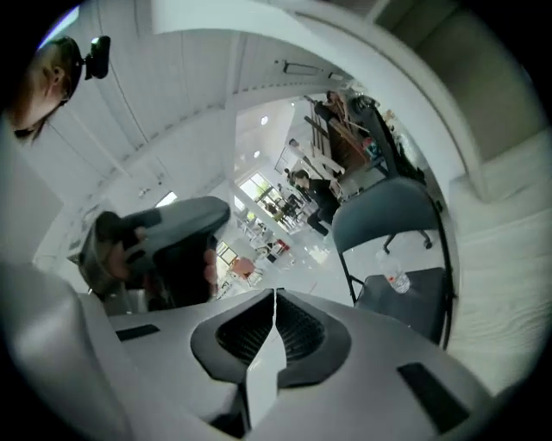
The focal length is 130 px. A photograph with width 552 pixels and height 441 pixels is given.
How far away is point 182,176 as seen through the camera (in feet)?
7.167

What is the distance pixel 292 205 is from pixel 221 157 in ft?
9.492

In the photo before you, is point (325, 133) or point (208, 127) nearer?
point (208, 127)

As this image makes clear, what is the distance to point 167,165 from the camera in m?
1.712

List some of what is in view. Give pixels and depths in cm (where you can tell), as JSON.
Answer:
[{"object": "bottle", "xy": [398, 282]}, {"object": "chair", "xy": [391, 209], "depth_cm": 35.0}]

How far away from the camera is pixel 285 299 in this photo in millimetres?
90

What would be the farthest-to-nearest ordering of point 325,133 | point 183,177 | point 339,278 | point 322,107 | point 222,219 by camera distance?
point 325,133
point 322,107
point 183,177
point 339,278
point 222,219

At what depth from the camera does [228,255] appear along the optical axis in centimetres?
444.3

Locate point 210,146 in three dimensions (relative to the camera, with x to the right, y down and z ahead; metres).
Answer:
(-1.320, -1.549, 2.204)

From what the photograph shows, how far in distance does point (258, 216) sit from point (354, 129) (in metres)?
3.454

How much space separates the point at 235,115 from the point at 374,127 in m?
2.413

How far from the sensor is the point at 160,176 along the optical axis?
173.4cm

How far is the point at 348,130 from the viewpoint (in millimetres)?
2482

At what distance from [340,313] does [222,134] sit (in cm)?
299.5

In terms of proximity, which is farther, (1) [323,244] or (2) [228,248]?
(2) [228,248]

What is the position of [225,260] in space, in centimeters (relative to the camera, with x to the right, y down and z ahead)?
(-183.1, 133.1, 443.8)

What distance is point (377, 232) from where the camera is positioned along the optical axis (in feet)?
1.395

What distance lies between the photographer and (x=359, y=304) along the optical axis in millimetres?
496
